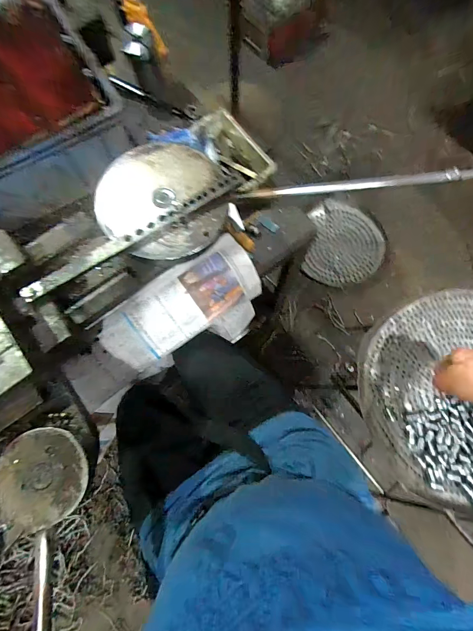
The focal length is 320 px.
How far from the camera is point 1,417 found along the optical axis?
1.255 feet

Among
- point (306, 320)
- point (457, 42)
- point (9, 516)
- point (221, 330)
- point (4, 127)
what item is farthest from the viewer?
point (457, 42)

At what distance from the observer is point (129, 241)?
0.441 meters

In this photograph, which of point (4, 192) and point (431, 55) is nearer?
point (4, 192)

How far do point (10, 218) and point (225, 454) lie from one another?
567 millimetres

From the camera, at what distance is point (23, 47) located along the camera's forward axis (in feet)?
1.387

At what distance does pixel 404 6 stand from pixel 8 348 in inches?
82.98

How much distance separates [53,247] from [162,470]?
406 millimetres

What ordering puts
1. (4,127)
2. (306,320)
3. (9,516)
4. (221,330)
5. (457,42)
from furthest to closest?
(457,42)
(306,320)
(221,330)
(4,127)
(9,516)

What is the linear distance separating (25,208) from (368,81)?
6.005 feet

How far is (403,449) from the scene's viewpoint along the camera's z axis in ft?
1.831

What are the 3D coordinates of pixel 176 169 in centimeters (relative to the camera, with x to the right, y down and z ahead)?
(-9.0, -21.9, 48.2)

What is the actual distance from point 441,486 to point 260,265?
0.492 metres

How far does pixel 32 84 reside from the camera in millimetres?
454

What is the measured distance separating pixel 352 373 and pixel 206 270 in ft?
1.097

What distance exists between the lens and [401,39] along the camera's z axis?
1546 millimetres

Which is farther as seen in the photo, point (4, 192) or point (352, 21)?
point (352, 21)

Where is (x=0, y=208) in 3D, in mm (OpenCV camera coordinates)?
(-413, -188, 564)

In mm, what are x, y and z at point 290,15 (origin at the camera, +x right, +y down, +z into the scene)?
(256, -1422, 1526)

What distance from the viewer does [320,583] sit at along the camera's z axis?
0.210 metres

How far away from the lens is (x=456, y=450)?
553mm

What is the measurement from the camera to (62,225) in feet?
1.549

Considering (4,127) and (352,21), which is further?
(352,21)
